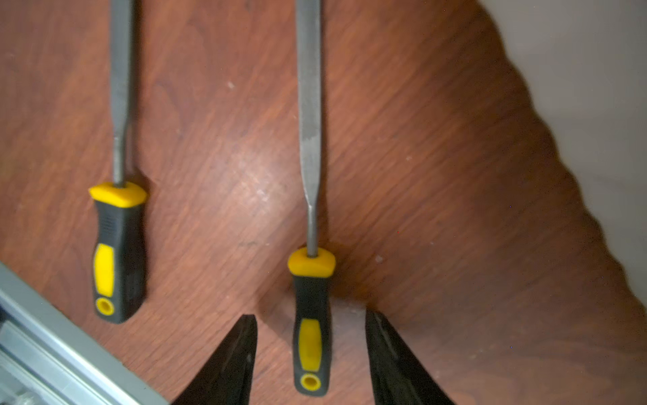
Prompt: How far away from the viewer does the handle at <120, 255> sit?
Response: 3.5 inches

Prompt: Please, the length of the handle at <120, 255>?
Response: 2.2 inches

